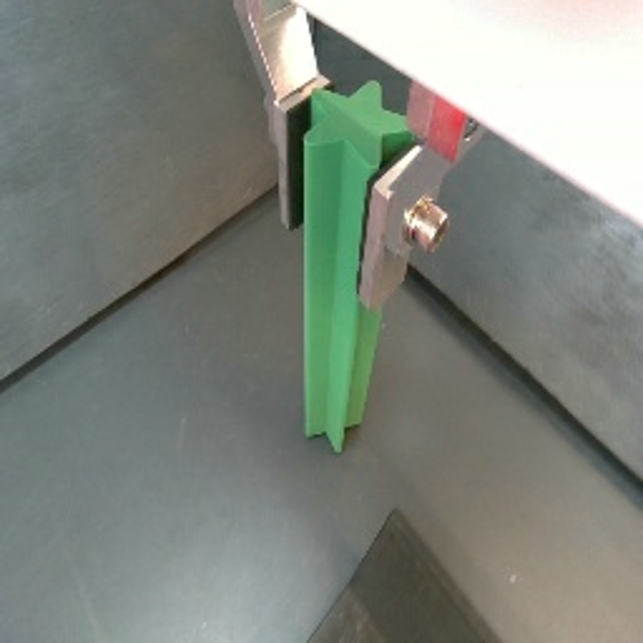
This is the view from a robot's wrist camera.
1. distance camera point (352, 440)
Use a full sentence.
The camera's distance to point (352, 440) comes out to 23.8 centimetres.
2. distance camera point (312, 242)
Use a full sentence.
The camera's distance to point (312, 242) comes out to 15.7 centimetres.
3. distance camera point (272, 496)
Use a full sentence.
The camera's distance to point (272, 496) comes out to 22.2 centimetres.
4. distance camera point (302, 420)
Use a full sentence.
The camera's distance to point (302, 420) comes out to 24.3 centimetres.
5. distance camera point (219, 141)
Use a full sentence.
The camera's distance to point (219, 141) comes out to 30.6 centimetres.
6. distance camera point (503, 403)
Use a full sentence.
The camera's distance to point (503, 403) comes out to 25.0 centimetres.
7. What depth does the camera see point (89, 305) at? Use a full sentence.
As far as I can tell, point (89, 305) is 26.7 centimetres from the camera.
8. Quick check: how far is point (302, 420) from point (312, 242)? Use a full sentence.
A straight line from point (302, 420) to point (312, 242) would be 11.1 centimetres long.
